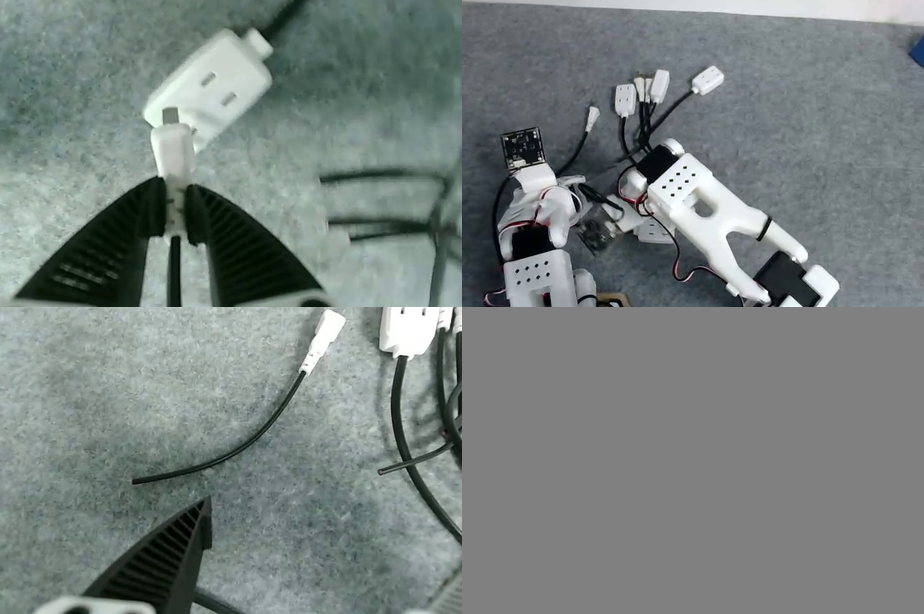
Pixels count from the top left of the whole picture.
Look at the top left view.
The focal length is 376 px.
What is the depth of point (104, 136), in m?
0.183
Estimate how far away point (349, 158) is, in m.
0.192
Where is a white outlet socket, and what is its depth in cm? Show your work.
Pixel: (213, 87)
Opposite edges: (186, 59), (239, 116)
Apparent size = √((239 − 186)² + (116 − 59)²) = 78 px
True size ≈ 3.3 cm
Depth = focal length × true size ÷ apparent size = 376 × 3.3 ÷ 78 = 15.9 cm
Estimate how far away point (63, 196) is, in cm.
19.7
